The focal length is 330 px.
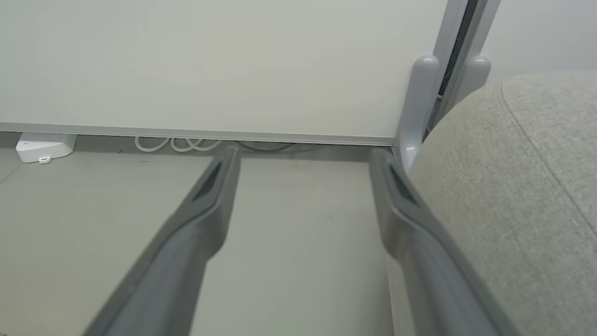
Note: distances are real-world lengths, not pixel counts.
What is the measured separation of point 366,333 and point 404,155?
0.289 meters

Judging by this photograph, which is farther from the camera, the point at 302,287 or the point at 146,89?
the point at 146,89

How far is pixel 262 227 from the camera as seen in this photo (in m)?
0.545

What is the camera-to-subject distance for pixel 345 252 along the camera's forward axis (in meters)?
0.514

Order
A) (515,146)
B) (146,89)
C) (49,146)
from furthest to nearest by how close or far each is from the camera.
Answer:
(49,146) → (146,89) → (515,146)

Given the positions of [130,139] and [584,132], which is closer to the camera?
[584,132]

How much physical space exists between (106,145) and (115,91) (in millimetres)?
186

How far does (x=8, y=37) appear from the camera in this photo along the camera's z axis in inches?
19.03

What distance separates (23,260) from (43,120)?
0.825 feet

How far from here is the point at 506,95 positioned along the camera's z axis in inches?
9.12

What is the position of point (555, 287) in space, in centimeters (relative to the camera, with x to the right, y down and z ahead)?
(11.1, 5.2, 14.0)

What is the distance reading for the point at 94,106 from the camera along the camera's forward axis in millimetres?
567

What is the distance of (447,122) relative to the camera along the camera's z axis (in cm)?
28.0

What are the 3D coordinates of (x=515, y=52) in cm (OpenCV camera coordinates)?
(33.4, -17.6, 47.9)

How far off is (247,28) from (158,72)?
166 mm

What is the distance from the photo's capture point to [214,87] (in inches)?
21.00

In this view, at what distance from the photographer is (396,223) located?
0.080 m

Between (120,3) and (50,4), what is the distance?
102mm

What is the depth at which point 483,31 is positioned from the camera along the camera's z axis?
0.461m

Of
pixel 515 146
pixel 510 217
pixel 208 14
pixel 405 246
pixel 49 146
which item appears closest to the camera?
pixel 405 246

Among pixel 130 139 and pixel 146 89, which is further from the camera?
pixel 130 139

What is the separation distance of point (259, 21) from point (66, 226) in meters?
0.443

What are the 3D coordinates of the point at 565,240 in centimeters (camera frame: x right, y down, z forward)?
(12.1, 3.3, 14.5)
